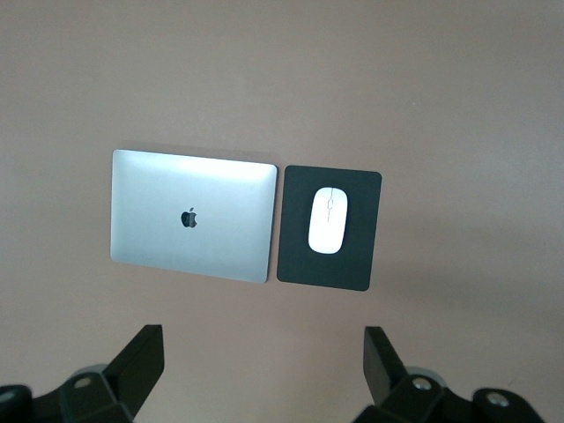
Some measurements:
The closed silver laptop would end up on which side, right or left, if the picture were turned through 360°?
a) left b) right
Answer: a
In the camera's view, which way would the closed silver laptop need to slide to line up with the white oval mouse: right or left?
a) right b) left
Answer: a
